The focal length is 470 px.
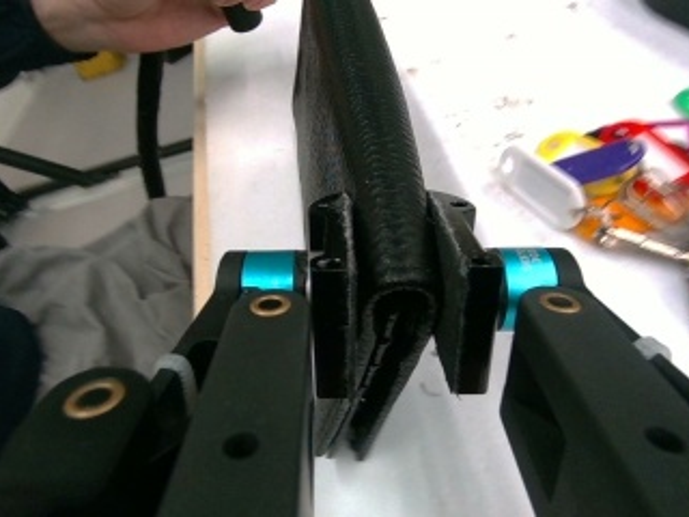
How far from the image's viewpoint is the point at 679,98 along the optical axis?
22.2cm

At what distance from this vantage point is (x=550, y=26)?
0.296 meters

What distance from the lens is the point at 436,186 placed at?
8.77 inches

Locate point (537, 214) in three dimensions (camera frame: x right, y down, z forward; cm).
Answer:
(8.2, -1.9, 19.7)

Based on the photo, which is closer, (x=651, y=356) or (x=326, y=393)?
(x=651, y=356)

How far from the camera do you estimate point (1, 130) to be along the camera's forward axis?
2.060 metres

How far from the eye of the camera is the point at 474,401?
15.2cm

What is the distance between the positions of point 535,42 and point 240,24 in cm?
18.2

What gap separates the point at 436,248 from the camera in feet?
0.322

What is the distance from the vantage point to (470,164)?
0.746 feet

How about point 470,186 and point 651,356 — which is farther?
point 470,186

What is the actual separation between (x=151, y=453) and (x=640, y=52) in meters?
0.307

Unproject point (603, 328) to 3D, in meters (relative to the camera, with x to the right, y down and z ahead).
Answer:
(0.038, 0.010, 0.068)

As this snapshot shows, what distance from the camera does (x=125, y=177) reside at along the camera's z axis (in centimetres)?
158.6

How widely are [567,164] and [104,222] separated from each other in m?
1.501
